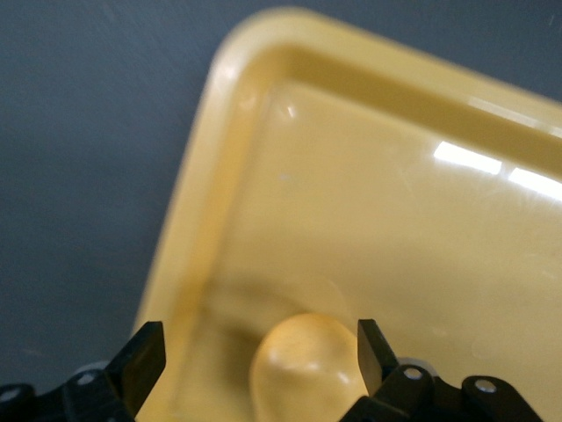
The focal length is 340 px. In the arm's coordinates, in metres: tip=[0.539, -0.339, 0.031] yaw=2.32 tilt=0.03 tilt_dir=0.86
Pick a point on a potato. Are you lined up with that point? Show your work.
Potato: at (303, 366)
Spot straight below the gripper: (266, 312)
Offset right in the picture ≈ 0.020 m
Offset up in the picture ≈ -0.023 m
Picture right, in the arm's axes = (cos(yaw), sin(yaw)) = (cos(2.32), sin(2.32)) = (-0.681, 0.732)
Picture up, in the arm's axes = (-sin(yaw), cos(yaw)) = (-0.732, -0.681)
Move = offset right × picture right + offset up × picture up = 0.020 × (-0.681, 0.732) + (-0.023) × (-0.732, -0.681) = (0.003, 0.030) m
New position = tip + move = (0.539, -0.339) + (0.003, 0.030) = (0.542, -0.309) m
Distance to move = √(0.003² + 0.030²) = 0.030 m
Lined up (within 0.02 m)? 0.030 ≥ 0.02, so no
